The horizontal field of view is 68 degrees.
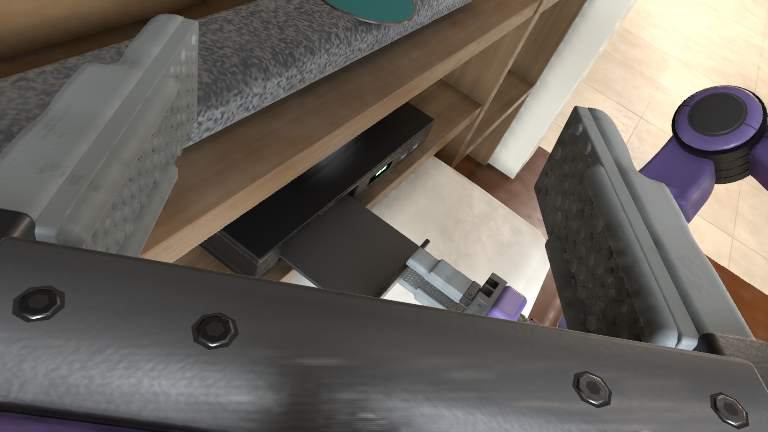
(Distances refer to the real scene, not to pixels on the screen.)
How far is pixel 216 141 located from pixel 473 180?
129.3 cm

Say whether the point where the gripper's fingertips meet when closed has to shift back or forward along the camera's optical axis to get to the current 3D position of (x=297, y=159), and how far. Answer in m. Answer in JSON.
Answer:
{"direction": "forward", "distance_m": 0.310}

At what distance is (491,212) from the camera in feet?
3.106

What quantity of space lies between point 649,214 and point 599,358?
2.17 inches

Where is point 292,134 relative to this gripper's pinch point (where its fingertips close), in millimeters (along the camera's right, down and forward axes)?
(-75, -40, 323)

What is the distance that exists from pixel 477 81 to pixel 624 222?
95.2 cm

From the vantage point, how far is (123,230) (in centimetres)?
10.7

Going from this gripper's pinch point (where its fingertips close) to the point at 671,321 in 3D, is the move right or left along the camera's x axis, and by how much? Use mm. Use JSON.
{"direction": "right", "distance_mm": 48}

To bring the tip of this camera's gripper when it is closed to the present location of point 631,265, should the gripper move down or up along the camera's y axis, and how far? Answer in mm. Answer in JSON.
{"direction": "down", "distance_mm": 37}

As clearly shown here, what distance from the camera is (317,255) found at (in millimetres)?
649

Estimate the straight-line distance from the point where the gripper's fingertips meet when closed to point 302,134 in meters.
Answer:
0.336

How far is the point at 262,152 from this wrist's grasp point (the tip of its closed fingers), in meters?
0.311

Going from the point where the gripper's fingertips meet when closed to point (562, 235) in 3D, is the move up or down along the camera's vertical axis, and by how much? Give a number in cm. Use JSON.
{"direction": "down", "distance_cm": 3.2}

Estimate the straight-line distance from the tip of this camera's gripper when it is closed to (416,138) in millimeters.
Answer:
689

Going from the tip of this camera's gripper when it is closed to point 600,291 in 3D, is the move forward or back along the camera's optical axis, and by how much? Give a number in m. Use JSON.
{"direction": "back", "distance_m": 0.033}

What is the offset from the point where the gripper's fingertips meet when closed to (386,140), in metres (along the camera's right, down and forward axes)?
(0.004, -0.076, 0.638)

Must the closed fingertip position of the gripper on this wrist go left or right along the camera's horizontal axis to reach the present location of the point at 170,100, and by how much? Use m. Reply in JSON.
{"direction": "left", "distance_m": 0.042}

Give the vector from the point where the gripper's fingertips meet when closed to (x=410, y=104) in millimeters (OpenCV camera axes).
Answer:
(41, -142, 721)

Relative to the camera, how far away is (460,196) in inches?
37.17

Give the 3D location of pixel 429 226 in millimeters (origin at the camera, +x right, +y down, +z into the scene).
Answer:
(68, 16, 859)
